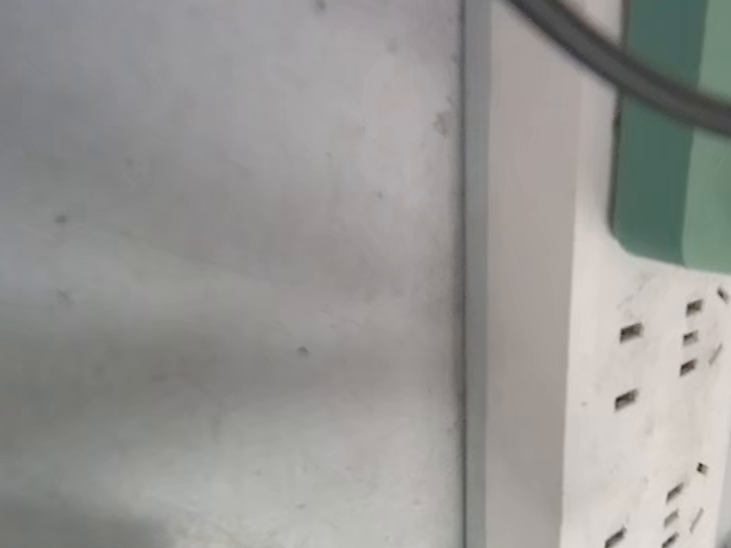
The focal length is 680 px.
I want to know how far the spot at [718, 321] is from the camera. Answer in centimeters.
It's about 14.4 cm away.
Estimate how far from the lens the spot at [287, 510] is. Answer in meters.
About 0.114 m.
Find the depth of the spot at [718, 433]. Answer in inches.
6.1 in or so.
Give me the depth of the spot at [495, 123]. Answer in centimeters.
The depth is 11.7 cm.
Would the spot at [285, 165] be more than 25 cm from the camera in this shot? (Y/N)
N
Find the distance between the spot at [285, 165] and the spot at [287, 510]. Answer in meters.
Just about 0.052 m.
